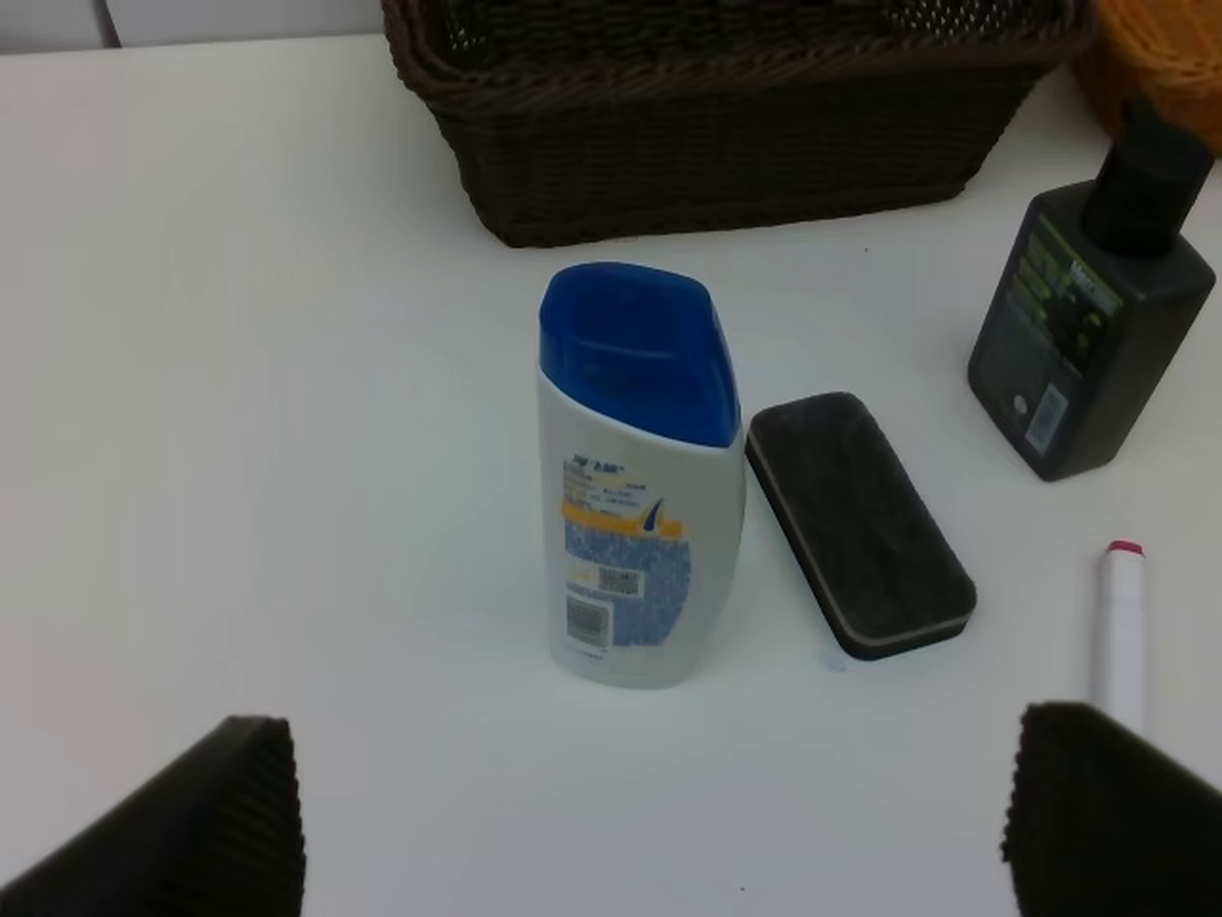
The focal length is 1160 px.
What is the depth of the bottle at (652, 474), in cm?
32.2
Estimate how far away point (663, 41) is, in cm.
59.9
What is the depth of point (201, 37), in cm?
62.4
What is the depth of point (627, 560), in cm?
33.5
